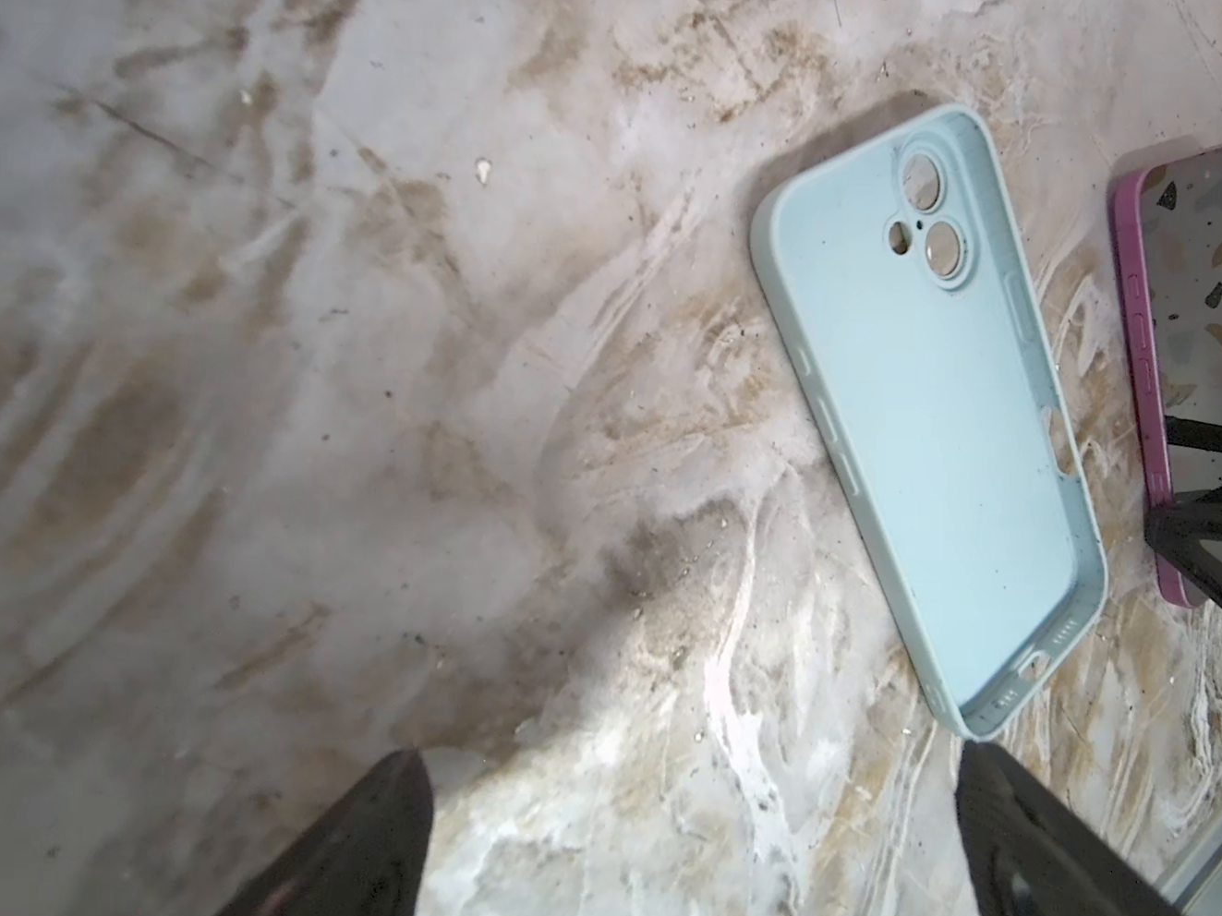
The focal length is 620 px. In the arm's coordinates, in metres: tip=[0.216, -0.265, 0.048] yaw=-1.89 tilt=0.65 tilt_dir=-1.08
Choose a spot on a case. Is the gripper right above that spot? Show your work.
Case: pixel (926, 417)
Where the gripper would land: (598, 694)
Offset right in the picture ≈ 0.091 m
Offset up in the picture ≈ 0.054 m
Picture right, in the arm's axes = (cos(yaw), sin(yaw)) = (cos(-1.89), sin(-1.89)) = (-0.314, -0.949)
Picture up, in the arm's axes = (-sin(yaw), cos(yaw)) = (0.949, -0.314)
Move = offset right * picture right + offset up * picture up = 0.091 * (-0.314, -0.949) + 0.054 * (0.949, -0.314) = (0.023, -0.103) m
Goal = tip + move = (0.216, -0.265) + (0.023, -0.103) = (0.239, -0.368) m
Distance to move = sqrt(0.023^2 + (-0.103)^2) = 0.106 m
Lined up (within 0.02 m)? 0.106 >= 0.02, so no
